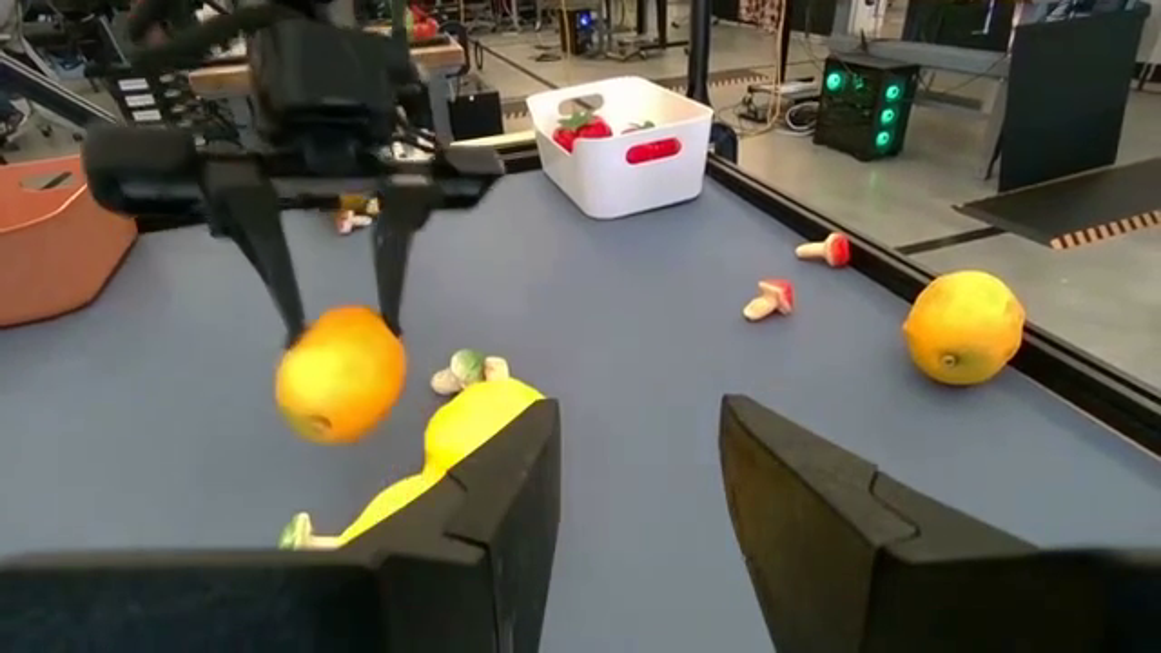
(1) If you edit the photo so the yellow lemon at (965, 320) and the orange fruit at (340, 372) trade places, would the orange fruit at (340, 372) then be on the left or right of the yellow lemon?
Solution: right
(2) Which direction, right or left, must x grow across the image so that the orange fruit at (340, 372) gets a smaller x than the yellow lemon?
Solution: right
